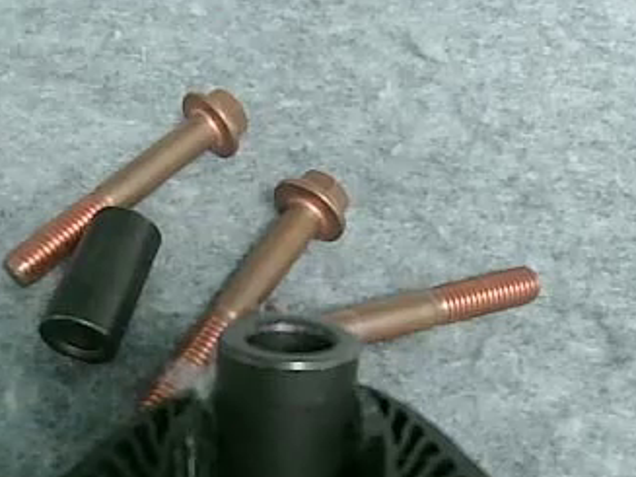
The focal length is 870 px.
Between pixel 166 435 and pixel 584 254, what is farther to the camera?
pixel 584 254

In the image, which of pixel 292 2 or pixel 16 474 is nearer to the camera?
pixel 16 474

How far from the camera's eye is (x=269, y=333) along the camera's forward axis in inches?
4.99

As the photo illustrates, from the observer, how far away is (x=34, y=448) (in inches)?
7.30

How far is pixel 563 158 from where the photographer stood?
25.5 centimetres

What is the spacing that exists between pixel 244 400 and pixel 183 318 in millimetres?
97

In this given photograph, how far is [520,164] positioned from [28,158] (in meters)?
0.137

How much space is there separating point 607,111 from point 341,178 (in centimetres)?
9.1

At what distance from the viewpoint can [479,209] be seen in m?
0.239

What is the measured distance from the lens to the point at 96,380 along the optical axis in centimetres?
19.7

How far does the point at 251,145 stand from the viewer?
0.248 m

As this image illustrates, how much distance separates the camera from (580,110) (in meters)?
0.270

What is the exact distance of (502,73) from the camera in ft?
0.916

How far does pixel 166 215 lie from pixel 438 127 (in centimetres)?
8.5

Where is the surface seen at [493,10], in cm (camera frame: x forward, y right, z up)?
(30.2, 6.0, 7.8)

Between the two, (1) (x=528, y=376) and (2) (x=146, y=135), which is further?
(2) (x=146, y=135)

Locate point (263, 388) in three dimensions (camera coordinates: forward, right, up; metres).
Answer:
(0.113, -0.007, -0.019)
